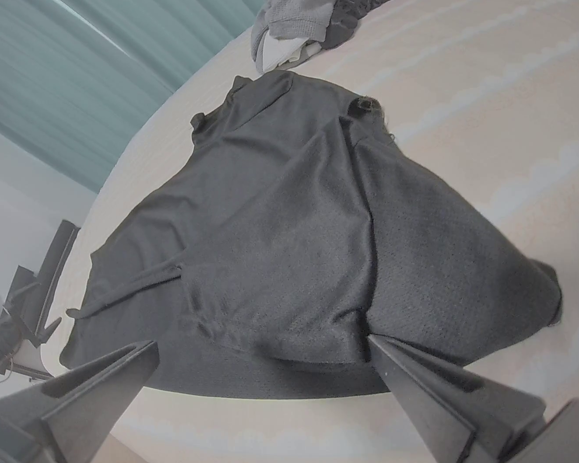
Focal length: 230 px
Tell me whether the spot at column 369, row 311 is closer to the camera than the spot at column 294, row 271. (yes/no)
yes
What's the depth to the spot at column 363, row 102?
roughly 6.4 inches
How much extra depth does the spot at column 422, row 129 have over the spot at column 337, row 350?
roughly 1.6 inches
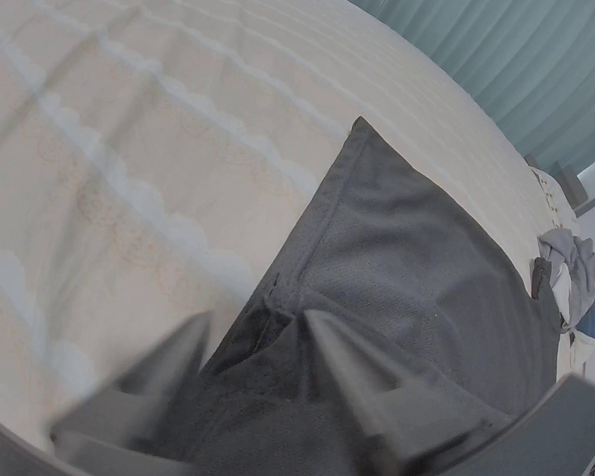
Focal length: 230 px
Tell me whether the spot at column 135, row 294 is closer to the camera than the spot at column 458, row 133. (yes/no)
yes
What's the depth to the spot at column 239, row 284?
roughly 4.1 inches
